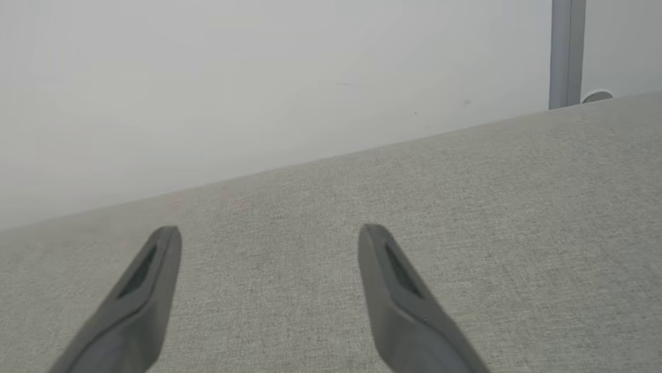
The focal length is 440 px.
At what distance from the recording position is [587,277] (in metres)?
0.27

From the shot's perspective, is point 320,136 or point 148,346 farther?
point 320,136

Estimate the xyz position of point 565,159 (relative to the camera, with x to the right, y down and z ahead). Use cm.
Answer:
(17.7, -2.1, 36.4)

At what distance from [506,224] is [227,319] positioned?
0.19 m

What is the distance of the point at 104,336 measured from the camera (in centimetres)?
7.3

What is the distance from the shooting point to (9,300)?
352mm

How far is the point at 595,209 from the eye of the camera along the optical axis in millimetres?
310

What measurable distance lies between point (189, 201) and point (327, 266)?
0.19 m

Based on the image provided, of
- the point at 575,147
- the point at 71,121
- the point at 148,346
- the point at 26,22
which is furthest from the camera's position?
the point at 71,121

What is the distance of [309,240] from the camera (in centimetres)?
33.4

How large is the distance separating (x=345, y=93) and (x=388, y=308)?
0.51m

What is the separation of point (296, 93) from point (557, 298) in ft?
1.31

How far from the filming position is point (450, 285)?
0.28m

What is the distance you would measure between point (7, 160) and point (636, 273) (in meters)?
0.73

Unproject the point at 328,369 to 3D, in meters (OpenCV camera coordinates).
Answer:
(-0.002, 0.099, 0.246)

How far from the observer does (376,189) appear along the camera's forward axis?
1.229 ft

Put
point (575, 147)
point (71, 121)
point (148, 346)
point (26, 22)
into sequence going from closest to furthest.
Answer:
point (148, 346) → point (575, 147) → point (26, 22) → point (71, 121)

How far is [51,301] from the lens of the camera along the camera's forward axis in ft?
1.10

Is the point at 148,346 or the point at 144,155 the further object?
the point at 144,155

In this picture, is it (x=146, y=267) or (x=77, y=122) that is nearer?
(x=146, y=267)

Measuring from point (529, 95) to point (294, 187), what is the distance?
0.37 metres

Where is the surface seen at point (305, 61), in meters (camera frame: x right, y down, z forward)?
(-0.032, -0.158, 0.549)

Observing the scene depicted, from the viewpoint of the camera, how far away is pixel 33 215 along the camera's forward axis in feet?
2.11
